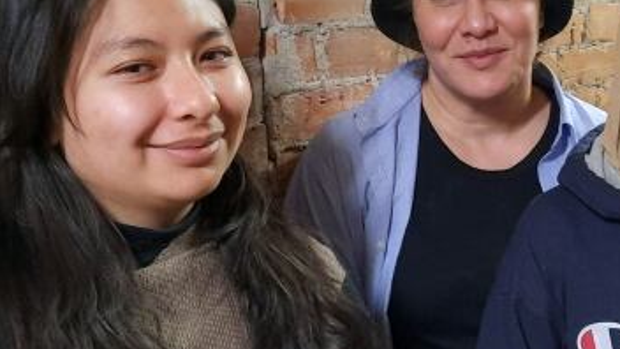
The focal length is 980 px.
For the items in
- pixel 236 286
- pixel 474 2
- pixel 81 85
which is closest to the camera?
pixel 81 85

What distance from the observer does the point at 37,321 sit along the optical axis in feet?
3.02

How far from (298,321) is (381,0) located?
537 mm

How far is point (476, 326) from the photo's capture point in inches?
52.3

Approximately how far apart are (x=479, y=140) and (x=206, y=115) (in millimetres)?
564

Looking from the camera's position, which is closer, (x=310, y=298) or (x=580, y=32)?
(x=310, y=298)

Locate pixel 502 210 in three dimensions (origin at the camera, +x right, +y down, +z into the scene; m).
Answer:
(0.27, 0.05, 1.34)

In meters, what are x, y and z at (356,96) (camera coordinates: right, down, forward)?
(0.08, -0.13, 1.58)

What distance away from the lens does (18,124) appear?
0.94 meters

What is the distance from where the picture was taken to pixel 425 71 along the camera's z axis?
1.44m

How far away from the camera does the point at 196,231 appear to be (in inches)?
43.0

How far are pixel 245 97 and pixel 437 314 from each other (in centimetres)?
48

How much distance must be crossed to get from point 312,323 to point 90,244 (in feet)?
0.85

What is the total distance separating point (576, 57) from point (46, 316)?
1.36 m

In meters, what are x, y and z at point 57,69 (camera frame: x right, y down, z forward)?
(-0.23, -0.09, 0.92)

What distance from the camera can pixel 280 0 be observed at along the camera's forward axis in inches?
56.3

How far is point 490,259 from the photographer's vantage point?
1.32 metres

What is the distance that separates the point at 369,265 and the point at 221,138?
450 millimetres

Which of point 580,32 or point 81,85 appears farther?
point 580,32

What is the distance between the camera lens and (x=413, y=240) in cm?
136

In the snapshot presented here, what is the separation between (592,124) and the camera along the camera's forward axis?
1.43m

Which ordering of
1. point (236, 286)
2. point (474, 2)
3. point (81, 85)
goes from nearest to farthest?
point (81, 85) < point (236, 286) < point (474, 2)

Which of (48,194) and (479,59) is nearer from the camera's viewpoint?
(48,194)
